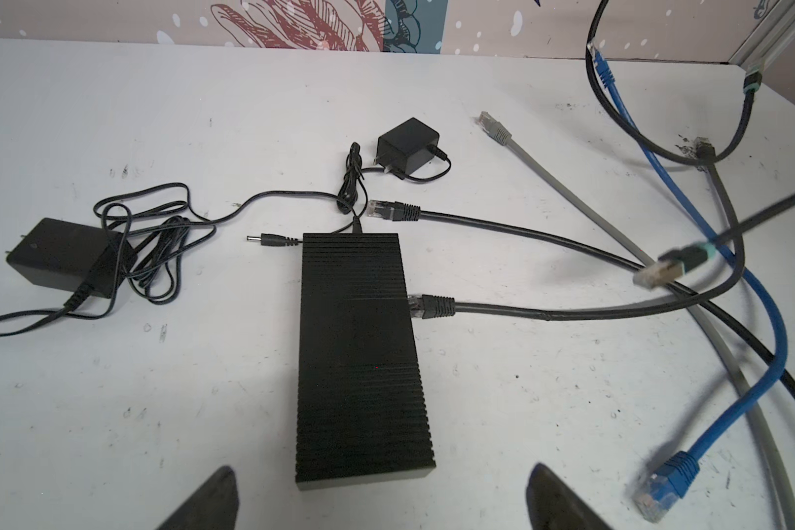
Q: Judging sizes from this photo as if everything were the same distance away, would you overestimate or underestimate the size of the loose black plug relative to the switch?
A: underestimate
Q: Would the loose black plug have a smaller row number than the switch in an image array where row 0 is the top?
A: yes
